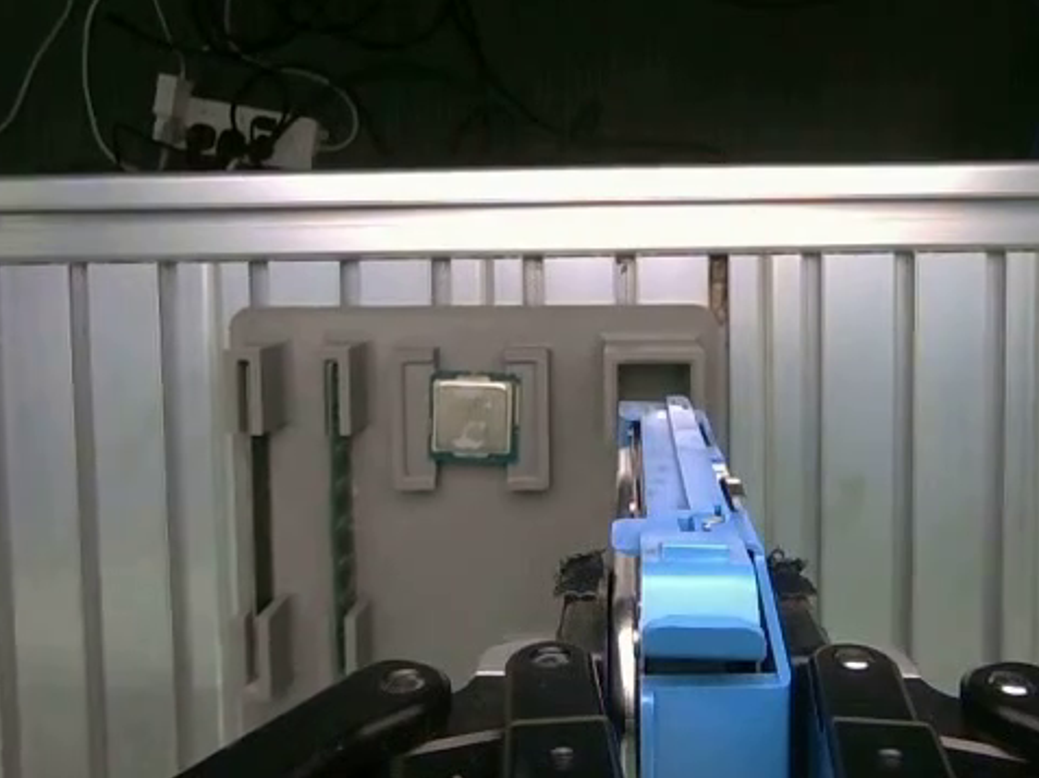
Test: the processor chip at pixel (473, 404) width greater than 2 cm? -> yes
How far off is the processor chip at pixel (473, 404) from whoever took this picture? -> The camera is 35.0 cm from the processor chip at pixel (473, 404).
